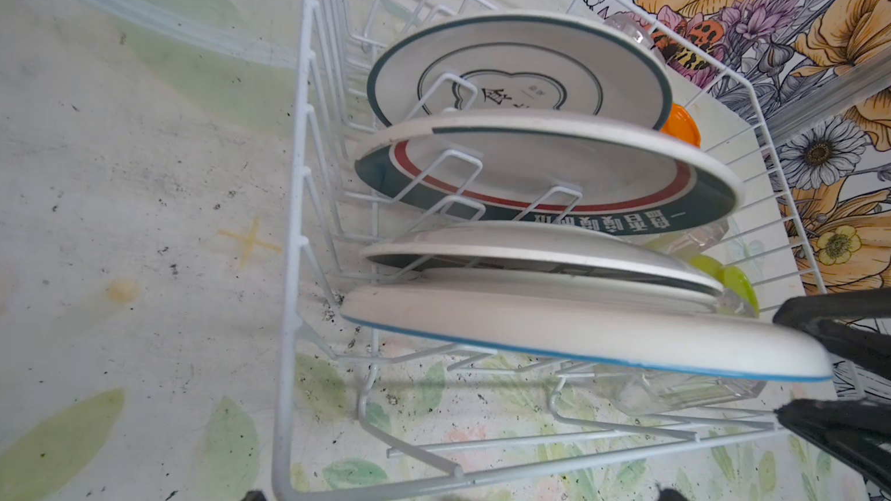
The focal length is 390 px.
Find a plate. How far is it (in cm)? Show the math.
Position in the image: (534, 59)
Edge pixels: (373, 67), (665, 71)
Apparent size = √((665 - 373)² + (71 - 67)²) = 292 px
True size ≈ 14.6 cm
Distance = focal length × true size / apparent size = 390 × 14.6 / 292 = 19.5 cm
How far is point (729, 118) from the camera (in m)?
0.69
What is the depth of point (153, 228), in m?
0.21
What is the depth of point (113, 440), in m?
0.18
